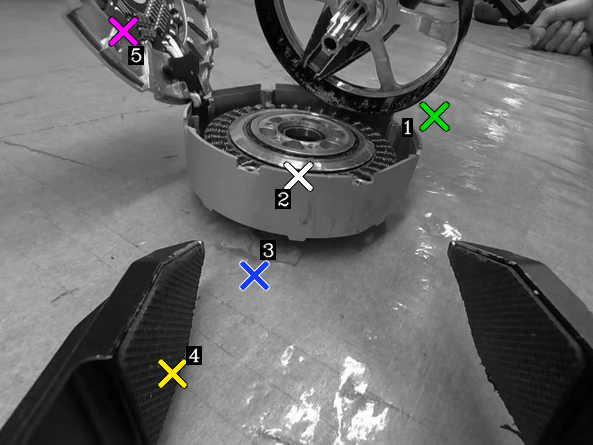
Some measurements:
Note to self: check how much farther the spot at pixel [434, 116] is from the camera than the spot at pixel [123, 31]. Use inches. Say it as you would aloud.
six inches
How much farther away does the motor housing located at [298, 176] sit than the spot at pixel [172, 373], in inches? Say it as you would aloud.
one inch
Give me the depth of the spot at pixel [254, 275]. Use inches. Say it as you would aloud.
five inches
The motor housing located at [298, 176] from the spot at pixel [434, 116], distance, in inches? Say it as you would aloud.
eight inches
